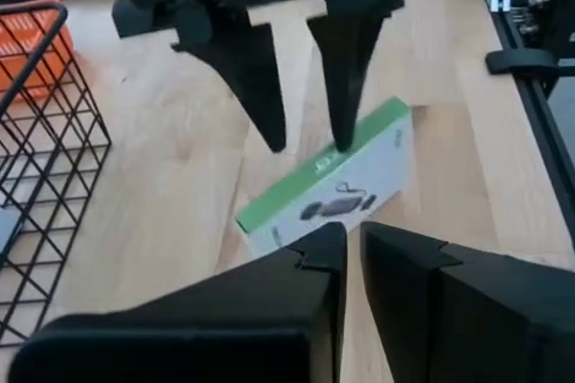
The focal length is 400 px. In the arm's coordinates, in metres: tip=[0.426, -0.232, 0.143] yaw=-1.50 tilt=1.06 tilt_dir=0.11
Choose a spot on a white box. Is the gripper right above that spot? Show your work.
White box: pixel (341, 185)
Going straight down, the gripper lands at: (349, 370)
Gap right in the image ~ 0.001 m
Gap up in the image ~ 0.088 m
Image right, in the arm's axes = (cos(yaw), sin(yaw)) = (cos(-1.50), sin(-1.50)) = (0.071, -0.997)
Image up, in the arm's axes = (-sin(yaw), cos(yaw)) = (0.997, 0.071)
Move = gap right * image right + gap up * image up = 0.001 * (0.071, -0.997) + 0.088 * (0.997, 0.071) = (0.088, 0.005) m
Goal = tip + move = (0.426, -0.232) + (0.088, 0.005) = (0.514, -0.227) m
Length of the move = sqrt(0.088**2 + 0.005**2) = 0.088 m
Lined up (within 0.02 m)? 0.088 >= 0.02, so no
